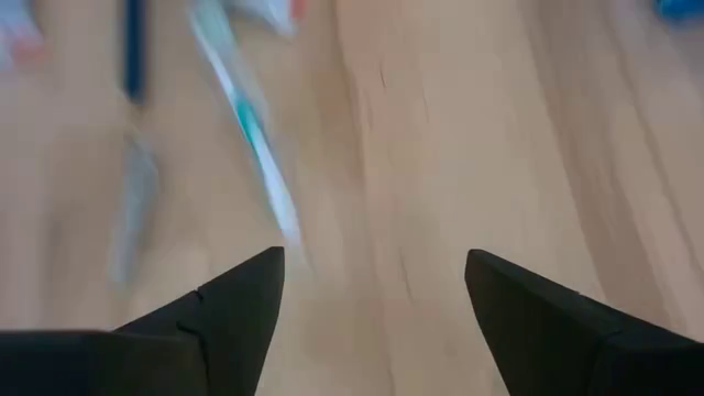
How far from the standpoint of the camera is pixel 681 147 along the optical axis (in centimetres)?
19.5

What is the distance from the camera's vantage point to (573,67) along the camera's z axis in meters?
0.211

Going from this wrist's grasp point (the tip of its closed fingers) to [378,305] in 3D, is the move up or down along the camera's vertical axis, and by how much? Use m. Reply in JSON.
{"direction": "down", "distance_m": 0.035}

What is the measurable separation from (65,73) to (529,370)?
294 mm

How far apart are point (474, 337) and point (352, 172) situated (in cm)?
10.6

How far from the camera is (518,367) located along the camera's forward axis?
8.0 cm

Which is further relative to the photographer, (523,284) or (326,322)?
(326,322)

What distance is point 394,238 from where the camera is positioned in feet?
0.630

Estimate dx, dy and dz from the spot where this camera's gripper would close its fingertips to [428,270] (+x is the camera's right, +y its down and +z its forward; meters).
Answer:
(0.031, 0.018, 0.078)

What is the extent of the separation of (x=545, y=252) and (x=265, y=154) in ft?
0.522

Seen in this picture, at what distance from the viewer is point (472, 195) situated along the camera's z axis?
0.195m

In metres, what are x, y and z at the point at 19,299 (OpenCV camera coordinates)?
(-0.180, 0.054, 0.195)

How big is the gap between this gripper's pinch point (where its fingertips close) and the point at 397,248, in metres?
0.083

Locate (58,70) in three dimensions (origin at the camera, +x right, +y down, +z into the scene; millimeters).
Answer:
(-187, -84, 231)

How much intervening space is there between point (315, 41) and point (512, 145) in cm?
13.5

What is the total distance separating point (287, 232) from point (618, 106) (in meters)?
0.201

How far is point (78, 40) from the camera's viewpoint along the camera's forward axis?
0.773 feet

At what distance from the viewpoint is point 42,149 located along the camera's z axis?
8.54 inches

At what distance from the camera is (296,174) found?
0.669 ft

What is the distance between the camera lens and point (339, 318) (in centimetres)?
18.3

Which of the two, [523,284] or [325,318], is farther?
[325,318]

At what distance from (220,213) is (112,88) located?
0.369 feet

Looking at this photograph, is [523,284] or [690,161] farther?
[690,161]

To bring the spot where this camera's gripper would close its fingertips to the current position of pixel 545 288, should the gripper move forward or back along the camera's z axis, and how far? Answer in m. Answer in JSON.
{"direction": "back", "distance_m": 0.032}

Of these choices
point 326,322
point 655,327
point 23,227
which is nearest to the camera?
point 655,327

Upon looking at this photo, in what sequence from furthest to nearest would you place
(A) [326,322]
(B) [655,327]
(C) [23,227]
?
(C) [23,227]
(A) [326,322]
(B) [655,327]

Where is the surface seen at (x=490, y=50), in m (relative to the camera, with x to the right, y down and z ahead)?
(0.086, -0.091, 0.217)
